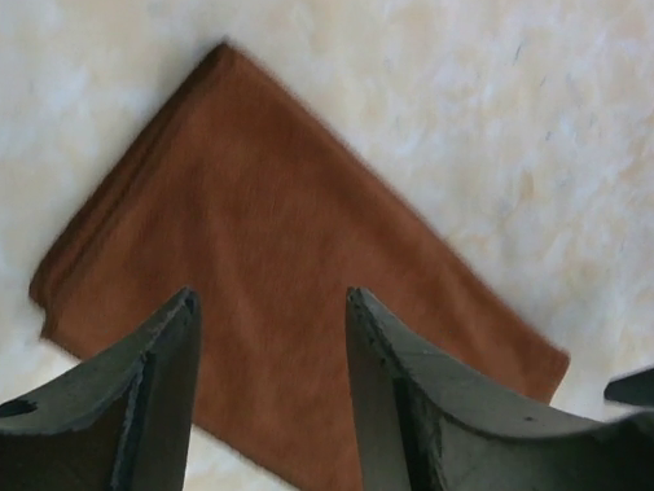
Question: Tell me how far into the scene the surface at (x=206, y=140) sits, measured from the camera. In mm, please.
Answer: Approx. 246 mm

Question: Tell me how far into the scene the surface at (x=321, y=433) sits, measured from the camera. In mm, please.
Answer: Approx. 288 mm

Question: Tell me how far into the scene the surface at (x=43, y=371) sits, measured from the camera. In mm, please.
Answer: Approx. 221 mm

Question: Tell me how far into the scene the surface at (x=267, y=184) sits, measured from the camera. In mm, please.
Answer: Approx. 264 mm

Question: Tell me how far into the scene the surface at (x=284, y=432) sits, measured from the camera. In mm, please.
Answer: Approx. 277 mm

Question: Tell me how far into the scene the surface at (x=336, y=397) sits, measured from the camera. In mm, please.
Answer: Approx. 291 mm

